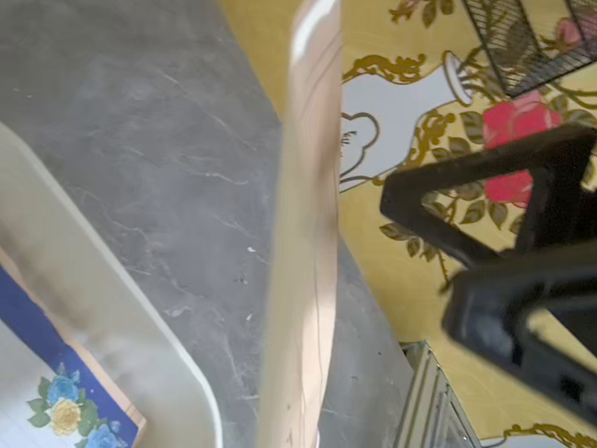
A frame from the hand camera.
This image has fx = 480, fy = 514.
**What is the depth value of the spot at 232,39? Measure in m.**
I'd say 0.586 m.

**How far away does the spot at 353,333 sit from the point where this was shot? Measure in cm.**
Roughly 57.6 cm.

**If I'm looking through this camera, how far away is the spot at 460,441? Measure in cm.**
Roughly 70.0 cm.

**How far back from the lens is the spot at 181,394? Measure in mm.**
Its depth is about 291 mm.

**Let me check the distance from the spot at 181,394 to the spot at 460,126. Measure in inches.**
The distance is about 18.5 in.

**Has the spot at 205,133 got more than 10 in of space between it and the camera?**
yes

